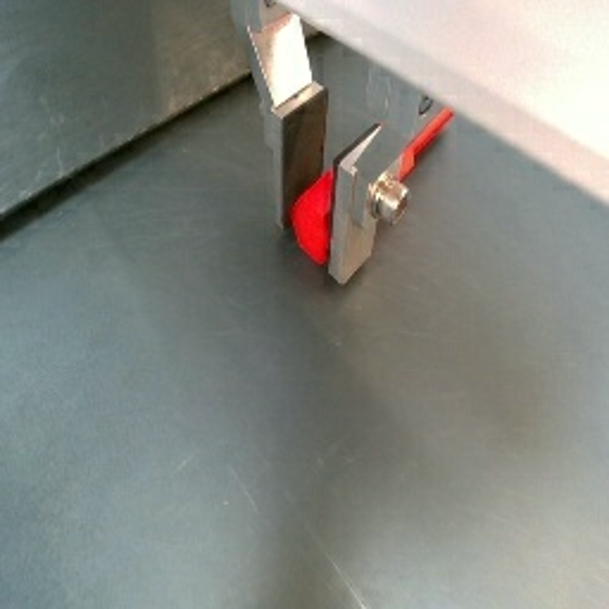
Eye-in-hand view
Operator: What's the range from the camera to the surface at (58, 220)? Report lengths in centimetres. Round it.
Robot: 16 cm
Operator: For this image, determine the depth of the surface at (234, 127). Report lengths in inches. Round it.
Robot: 8 in
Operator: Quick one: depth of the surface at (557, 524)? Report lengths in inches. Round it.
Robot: 4 in
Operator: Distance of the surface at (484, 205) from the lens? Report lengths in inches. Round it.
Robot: 7 in
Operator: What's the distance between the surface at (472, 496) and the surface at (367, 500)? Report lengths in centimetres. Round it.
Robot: 3 cm
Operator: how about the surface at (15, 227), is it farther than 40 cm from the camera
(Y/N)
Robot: N
